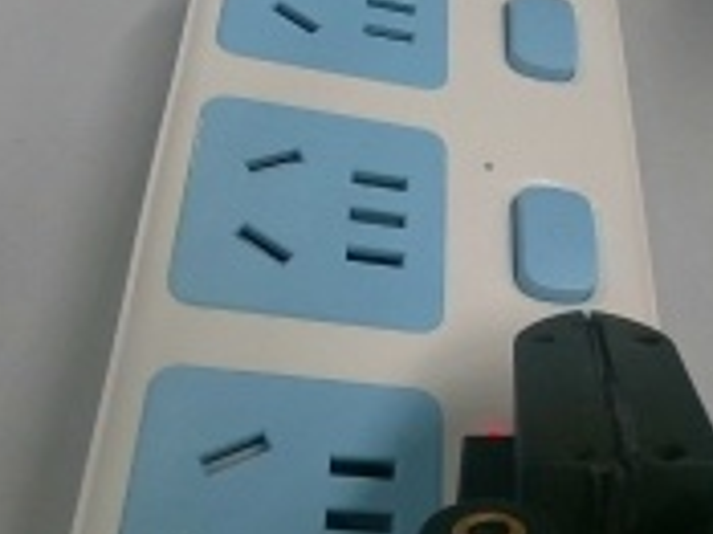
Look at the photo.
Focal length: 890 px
The power strip near (336, 234): more than 20 centimetres from the lens or not? Yes or no?

no

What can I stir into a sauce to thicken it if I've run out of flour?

Cornstarch mixed with cold water.

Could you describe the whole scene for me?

A white power strip with light blue socket panels and matching blue switches lies across a plain grey surface. A black gripper-like part reaches in from the lower right, with a small red glow beside it. The picture is slightly blurry and close up.

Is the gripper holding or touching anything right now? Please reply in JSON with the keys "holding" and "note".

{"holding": null, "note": "Nothing can be seen in the gripper's grasp; whether it is touching the surface below is unclear."}

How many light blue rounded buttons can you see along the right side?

Two are visible.

